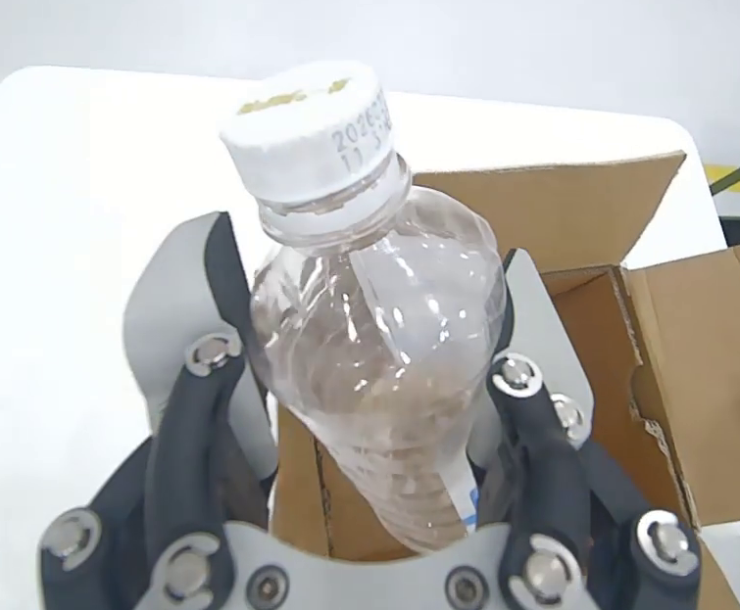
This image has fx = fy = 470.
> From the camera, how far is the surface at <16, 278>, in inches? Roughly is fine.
19 in
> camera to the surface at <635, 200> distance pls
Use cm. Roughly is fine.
35 cm
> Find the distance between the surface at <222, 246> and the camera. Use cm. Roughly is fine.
12 cm
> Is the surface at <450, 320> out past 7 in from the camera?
no
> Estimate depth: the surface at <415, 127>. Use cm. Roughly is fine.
62 cm
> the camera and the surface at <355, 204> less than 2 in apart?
no
